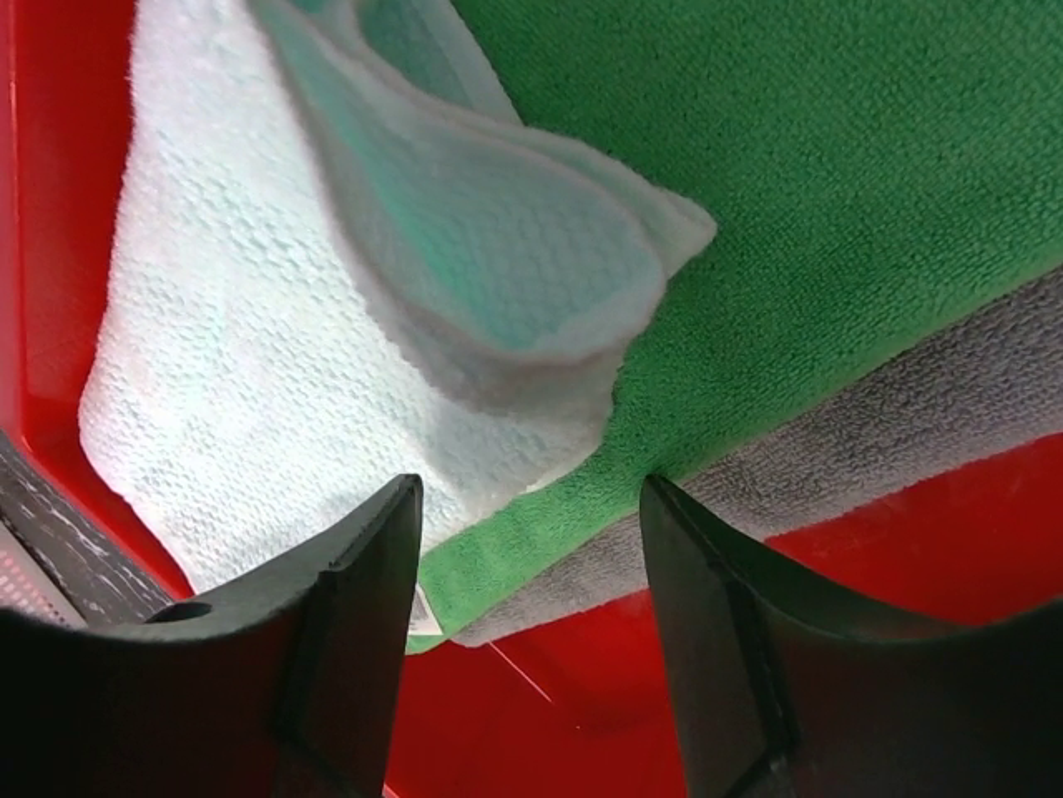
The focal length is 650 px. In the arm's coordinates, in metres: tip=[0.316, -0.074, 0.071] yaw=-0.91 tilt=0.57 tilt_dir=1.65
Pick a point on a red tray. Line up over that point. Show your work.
Red tray: at (555, 710)
Going straight down, the gripper lands at: (530, 491)
Error right in the picture ≈ -0.024 m, after correcting for the viewing angle (in raw pixels, the point is right of the landing spot)
Error up in the picture ≈ -0.190 m
Picture right, in the arm's axes = (cos(yaw), sin(yaw)) = (cos(-0.91), sin(-0.91)) = (0.614, -0.790)
Picture up, in the arm's axes = (-sin(yaw), cos(yaw)) = (0.790, 0.614)
Move = error right · picture right + error up · picture up = -0.024 · (0.614, -0.790) + (-0.190) · (0.790, 0.614) = (-0.165, -0.098) m
New position = tip + move = (0.316, -0.074) + (-0.165, -0.098) = (0.151, -0.172) m
Distance to move = √((-0.165)² + (-0.098)²) = 0.192 m
Lined up already (within 0.02 m)? 0.192 ≥ 0.02, so no
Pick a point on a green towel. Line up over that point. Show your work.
Green towel: at (869, 148)
Going straight down, the gripper lands at: (530, 491)
Error right in the picture ≈ 0.052 m
Error up in the picture ≈ 0.077 m
Picture right, in the arm's axes = (cos(yaw), sin(yaw)) = (cos(-0.91), sin(-0.91)) = (0.614, -0.790)
Picture up, in the arm's axes = (-sin(yaw), cos(yaw)) = (0.790, 0.614)
Move = error right · picture right + error up · picture up = 0.052 · (0.614, -0.790) + 0.077 · (0.790, 0.614) = (0.093, 0.006) m
New position = tip + move = (0.316, -0.074) + (0.093, 0.006) = (0.409, -0.068) m
Distance to move = √(0.093² + 0.006²) = 0.093 m
Lined up already (within 0.02 m)? 0.093 ≥ 0.02, so no
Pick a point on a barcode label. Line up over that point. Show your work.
Barcode label: at (422, 630)
Going straight down, the gripper lands at: (530, 491)
Error right in the picture ≈ -0.058 m
Error up in the picture ≈ -0.104 m
Picture right, in the arm's axes = (cos(yaw), sin(yaw)) = (cos(-0.91), sin(-0.91)) = (0.614, -0.790)
Picture up, in the arm's axes = (-sin(yaw), cos(yaw)) = (0.790, 0.614)
Move = error right · picture right + error up · picture up = -0.058 · (0.614, -0.790) + (-0.104) · (0.790, 0.614) = (-0.118, -0.018) m
New position = tip + move = (0.316, -0.074) + (-0.118, -0.018) = (0.198, -0.092) m
Distance to move = √((-0.118)² + (-0.018)²) = 0.119 m
Lined up already (within 0.02 m)? 0.119 ≥ 0.02, so no
